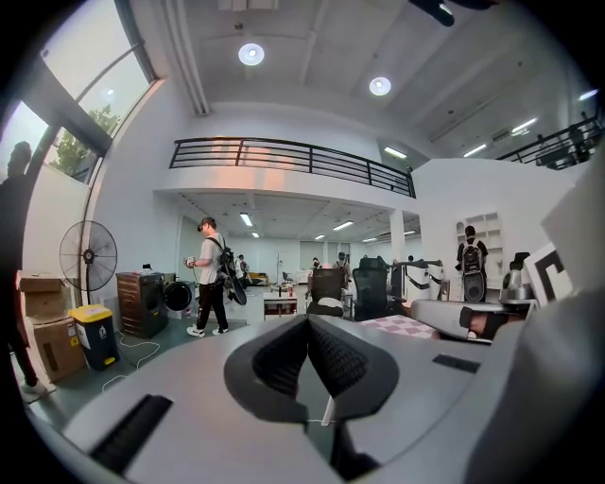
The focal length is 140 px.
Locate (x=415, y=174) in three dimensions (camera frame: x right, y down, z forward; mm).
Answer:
(3160, -1997, 3281)

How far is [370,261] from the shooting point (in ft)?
6.519

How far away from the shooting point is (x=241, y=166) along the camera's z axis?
2.413 meters

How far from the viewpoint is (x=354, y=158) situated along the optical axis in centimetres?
317.2

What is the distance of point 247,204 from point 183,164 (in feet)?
6.012

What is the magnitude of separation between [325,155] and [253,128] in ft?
6.049

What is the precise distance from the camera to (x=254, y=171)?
2.461 meters

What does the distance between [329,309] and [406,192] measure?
3.996 metres

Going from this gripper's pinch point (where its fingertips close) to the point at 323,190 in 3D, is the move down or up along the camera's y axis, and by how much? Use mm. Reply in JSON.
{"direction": "up", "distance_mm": 1112}

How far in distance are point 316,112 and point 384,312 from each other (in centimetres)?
470.3

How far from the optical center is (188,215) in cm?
344.4

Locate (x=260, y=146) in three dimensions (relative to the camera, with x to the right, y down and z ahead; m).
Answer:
(-0.983, -2.135, 2.693)

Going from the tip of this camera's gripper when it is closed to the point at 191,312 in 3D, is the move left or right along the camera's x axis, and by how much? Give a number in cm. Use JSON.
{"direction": "left", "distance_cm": 253.1}

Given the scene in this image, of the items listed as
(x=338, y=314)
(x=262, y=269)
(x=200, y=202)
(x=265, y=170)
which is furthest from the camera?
(x=262, y=269)

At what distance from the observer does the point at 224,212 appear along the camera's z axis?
416.3 centimetres

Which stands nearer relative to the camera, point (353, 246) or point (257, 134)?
point (257, 134)

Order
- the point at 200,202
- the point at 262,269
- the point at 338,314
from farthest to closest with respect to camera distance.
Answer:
the point at 262,269 > the point at 200,202 > the point at 338,314

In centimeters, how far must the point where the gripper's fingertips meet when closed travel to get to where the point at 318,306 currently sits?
212.5

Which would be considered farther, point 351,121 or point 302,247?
point 302,247

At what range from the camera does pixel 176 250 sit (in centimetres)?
292.2

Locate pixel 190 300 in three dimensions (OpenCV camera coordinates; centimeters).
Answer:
(-200.5, 98.7, 200.6)

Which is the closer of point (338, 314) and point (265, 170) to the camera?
point (338, 314)

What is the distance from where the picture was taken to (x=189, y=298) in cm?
198.8

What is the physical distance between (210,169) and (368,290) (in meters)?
3.442

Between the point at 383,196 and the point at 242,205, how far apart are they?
11.920 feet

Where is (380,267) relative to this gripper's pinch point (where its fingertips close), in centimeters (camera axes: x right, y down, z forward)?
(108.1, 30.1, 181.8)

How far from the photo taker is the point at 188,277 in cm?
354.6
